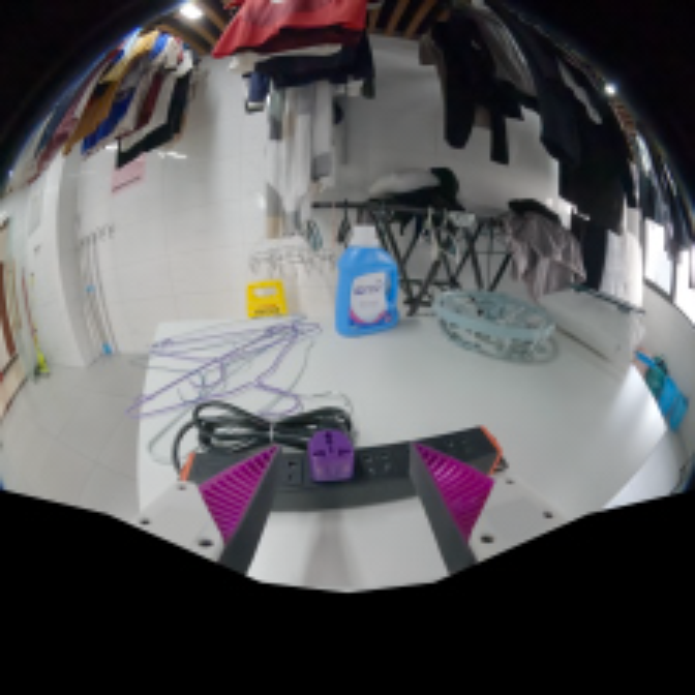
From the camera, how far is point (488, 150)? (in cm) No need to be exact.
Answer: Around 129 cm.
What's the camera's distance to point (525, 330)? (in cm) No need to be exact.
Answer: It's 44 cm away.
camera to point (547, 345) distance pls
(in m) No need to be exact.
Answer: 0.55 m or so.
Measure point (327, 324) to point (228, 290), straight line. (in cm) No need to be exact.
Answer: They're about 131 cm apart.
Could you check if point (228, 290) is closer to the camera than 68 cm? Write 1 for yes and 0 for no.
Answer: 0
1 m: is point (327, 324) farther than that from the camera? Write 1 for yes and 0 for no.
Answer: 0
